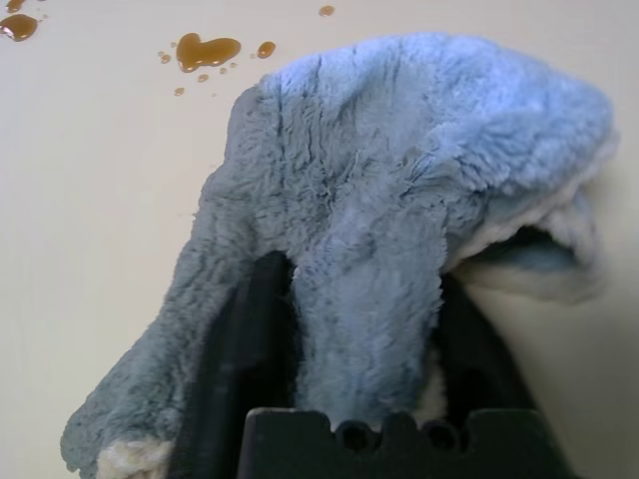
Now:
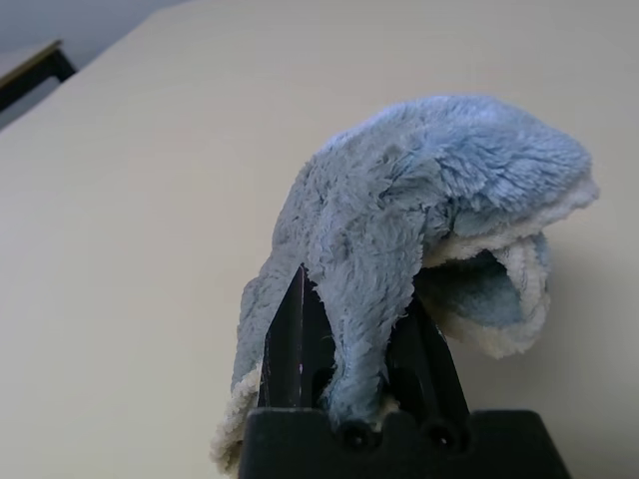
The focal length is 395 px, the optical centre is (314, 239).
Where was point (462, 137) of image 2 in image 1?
moved
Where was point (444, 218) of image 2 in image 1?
moved
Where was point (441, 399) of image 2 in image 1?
on the gripper
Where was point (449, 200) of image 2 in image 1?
moved
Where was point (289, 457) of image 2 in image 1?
on the gripper
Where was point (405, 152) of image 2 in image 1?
moved
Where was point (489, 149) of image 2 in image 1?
moved
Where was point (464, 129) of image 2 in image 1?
moved
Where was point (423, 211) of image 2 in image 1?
moved
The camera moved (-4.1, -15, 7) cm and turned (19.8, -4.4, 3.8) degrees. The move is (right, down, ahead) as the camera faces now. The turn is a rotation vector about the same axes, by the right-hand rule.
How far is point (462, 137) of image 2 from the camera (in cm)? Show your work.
Same point in image 1: it moved, so can't triangulate
Estimated depth ≈ 9.1 cm
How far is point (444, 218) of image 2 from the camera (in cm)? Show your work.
Same point in image 1: it moved, so can't triangulate
Estimated depth ≈ 9.2 cm
